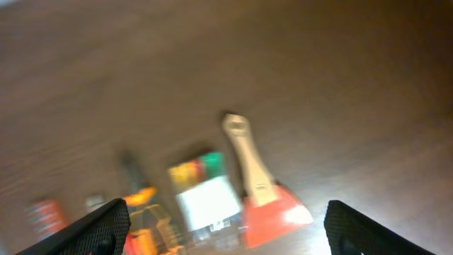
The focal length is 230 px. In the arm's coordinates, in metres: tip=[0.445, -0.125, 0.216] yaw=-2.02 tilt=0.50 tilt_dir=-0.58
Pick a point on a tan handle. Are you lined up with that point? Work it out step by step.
Tan handle: pixel (258, 180)
Where the gripper would land: (213, 162)
Error right in the picture: about 0.060 m
Error up in the picture: about -0.023 m
Picture right, in the arm's axes = (cos(yaw), sin(yaw)) = (cos(-2.02), sin(-2.02)) = (-0.434, -0.901)
Picture up, in the arm's axes = (-sin(yaw), cos(yaw)) = (0.901, -0.434)
Move = error right * picture right + error up * picture up = 0.060 * (-0.434, -0.901) + (-0.023) * (0.901, -0.434) = (-0.047, -0.044) m
Target = tip + move = (0.445, -0.125) + (-0.047, -0.044) = (0.398, -0.169) m
Distance to move = sqrt((-0.047)^2 + (-0.044)^2) = 0.064 m
Lined up (within 0.02 m)? 0.064 >= 0.02, so no
